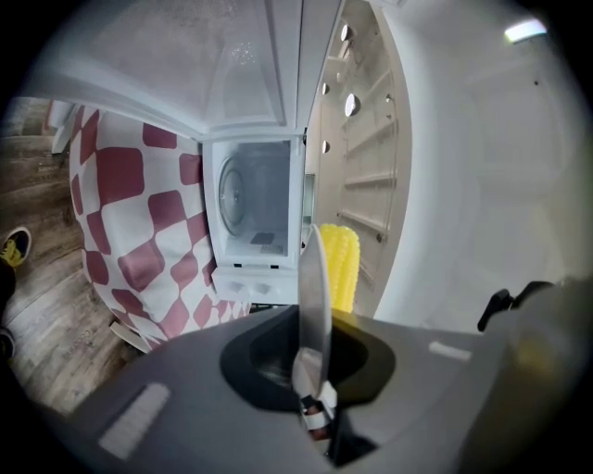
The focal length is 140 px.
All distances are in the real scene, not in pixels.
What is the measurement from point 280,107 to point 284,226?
47.7cm

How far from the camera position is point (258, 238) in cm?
48.4

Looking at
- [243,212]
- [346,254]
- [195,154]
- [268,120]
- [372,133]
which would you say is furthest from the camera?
[372,133]

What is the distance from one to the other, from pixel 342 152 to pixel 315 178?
1424 millimetres

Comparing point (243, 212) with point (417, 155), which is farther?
point (417, 155)

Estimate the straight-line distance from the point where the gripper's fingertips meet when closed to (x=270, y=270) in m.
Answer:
0.279

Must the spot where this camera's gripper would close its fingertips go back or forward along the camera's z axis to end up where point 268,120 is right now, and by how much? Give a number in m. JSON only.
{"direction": "forward", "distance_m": 0.093}

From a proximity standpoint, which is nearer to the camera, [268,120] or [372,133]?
[268,120]

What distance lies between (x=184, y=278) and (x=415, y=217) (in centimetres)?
186.8

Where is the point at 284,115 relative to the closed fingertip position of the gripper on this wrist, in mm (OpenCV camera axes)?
(-30, -250, 72)

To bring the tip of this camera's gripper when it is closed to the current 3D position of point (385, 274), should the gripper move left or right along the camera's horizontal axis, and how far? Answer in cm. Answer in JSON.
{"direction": "right", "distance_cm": 109.2}

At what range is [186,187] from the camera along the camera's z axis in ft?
0.825

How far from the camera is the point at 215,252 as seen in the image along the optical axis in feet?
1.167

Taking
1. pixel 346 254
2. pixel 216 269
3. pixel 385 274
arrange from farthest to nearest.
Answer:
pixel 385 274 > pixel 216 269 > pixel 346 254

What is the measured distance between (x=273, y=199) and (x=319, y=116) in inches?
215.35

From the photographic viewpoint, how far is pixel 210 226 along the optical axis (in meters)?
0.327

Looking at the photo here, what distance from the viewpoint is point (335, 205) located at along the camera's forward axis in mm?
5486

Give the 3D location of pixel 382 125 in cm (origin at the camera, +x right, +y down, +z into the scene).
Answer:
(208.8, -279.5, 261.9)

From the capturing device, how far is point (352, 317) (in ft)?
0.250

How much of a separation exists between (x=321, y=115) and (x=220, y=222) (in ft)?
18.932

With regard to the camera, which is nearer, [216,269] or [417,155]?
[216,269]

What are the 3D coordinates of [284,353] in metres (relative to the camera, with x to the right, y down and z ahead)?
(-0.009, 0.082, 0.081)

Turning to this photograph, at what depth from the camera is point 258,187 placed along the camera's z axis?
0.548 meters

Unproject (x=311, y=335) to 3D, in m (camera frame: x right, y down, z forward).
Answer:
(0.009, 0.069, 0.085)

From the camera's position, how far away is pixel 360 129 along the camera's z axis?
348.7cm

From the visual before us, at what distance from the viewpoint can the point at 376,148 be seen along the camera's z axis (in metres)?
3.088

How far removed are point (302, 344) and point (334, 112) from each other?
6194mm
